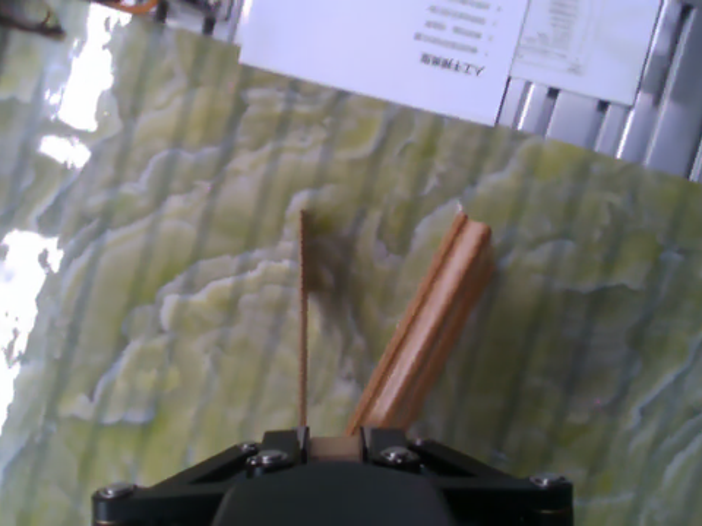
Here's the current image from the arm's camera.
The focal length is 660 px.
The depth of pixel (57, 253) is 54.7cm.
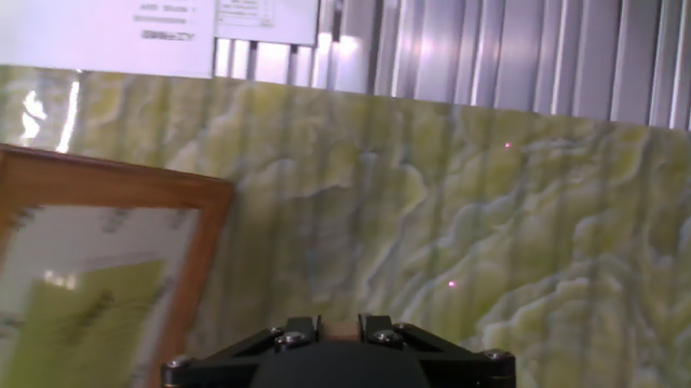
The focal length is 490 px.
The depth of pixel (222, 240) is 48.3cm.
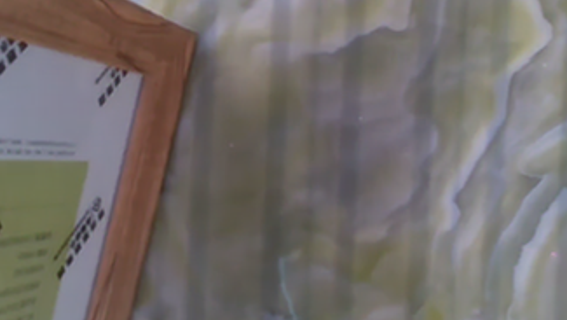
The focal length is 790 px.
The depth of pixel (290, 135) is 42.9cm.
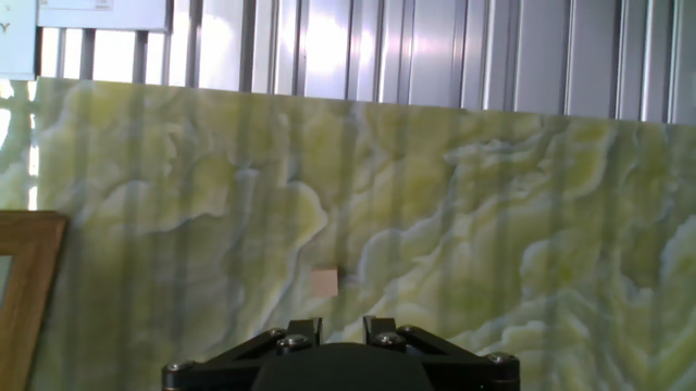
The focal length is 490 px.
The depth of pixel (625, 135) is 37.6cm.
